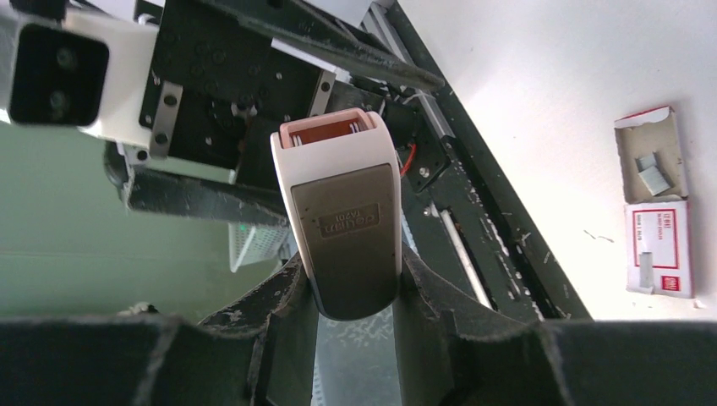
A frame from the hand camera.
(1) depth of point 610,222
Answer in cm.
Solution: 30.4 cm
(2) How far off is point 610,222 from point 625,26, in cm?
Solution: 17.2 cm
(3) Which is the more distant of point 243,135 and point 625,26?
Solution: point 625,26
(4) Estimate the distance that separates point 276,117 and point 243,135. Answer in cm.
Solution: 2.2 cm
(5) distance from camera to point 567,125, in cm?
Solution: 34.5 cm
(6) Can you tell me which is farther away, point 276,117 or point 276,335?
Solution: point 276,117
